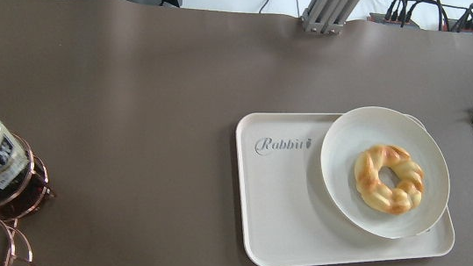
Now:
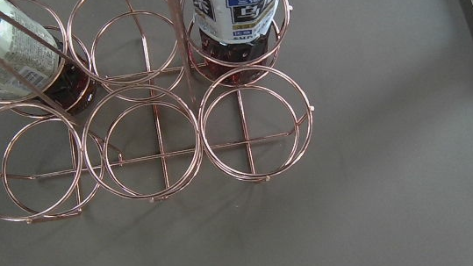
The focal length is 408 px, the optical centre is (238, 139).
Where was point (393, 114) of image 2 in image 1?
out of view
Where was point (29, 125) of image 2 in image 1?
out of view
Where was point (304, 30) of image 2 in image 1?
[94, 183]
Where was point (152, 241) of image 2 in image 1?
out of view
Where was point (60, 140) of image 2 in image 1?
out of view
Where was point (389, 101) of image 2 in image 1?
[147, 258]
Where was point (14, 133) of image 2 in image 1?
out of view
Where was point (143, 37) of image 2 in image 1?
out of view
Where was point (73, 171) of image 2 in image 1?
out of view
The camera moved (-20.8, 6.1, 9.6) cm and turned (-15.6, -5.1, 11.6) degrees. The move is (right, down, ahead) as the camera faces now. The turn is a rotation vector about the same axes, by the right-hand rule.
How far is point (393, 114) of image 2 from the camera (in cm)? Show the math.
Match in image 1: out of view, so can't triangulate
Estimated depth: about 43.3 cm
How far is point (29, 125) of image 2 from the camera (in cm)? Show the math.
Match in image 1: out of view, so can't triangulate
Estimated depth: about 40.4 cm
